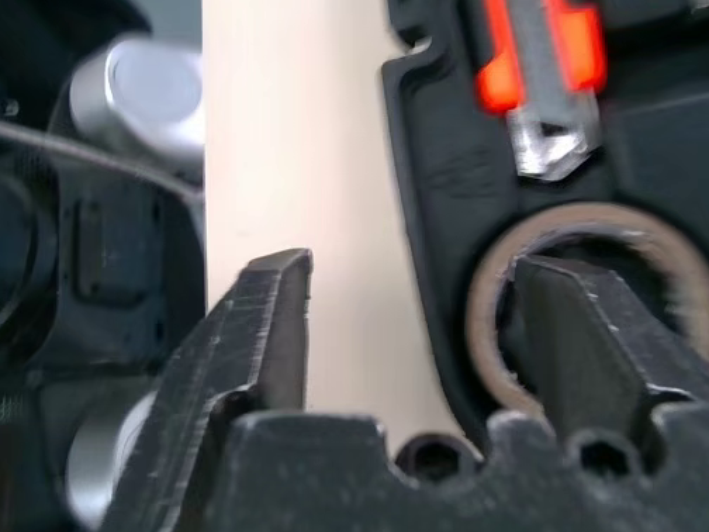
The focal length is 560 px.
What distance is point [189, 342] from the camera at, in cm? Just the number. 7.3
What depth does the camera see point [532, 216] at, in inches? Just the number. 4.8
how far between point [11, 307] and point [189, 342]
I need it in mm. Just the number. 235
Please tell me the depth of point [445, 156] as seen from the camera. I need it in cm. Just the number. 13.2
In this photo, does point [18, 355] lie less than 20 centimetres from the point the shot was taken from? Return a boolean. False
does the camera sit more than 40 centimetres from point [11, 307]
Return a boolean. False
